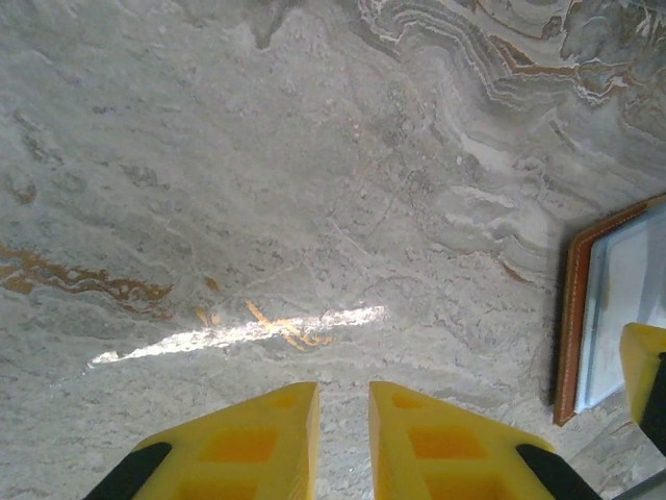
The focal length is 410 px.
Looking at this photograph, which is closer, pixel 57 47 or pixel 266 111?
pixel 57 47

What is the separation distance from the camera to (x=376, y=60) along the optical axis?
114mm

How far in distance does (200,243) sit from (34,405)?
2.23 inches

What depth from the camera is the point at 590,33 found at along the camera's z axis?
0.15m

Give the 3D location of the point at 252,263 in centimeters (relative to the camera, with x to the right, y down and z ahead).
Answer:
(-2.4, 0.3, 11.5)

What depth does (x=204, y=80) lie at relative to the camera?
9.7 centimetres

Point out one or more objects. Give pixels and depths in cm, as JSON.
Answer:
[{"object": "counter", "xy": [261, 156], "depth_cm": 10.8}]

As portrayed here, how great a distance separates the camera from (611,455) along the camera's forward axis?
261 mm

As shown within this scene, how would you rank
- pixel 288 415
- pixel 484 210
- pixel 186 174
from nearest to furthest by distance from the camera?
pixel 288 415, pixel 186 174, pixel 484 210

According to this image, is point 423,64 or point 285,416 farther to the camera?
point 423,64

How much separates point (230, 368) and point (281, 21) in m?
0.10

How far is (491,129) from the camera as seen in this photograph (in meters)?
0.14

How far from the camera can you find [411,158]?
129 millimetres

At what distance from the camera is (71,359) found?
0.10 meters

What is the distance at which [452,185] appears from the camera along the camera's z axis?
139mm

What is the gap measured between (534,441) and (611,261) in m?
0.15

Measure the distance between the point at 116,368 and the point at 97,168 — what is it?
0.05 metres

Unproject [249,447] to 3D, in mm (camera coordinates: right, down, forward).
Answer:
(-16, 35, 71)
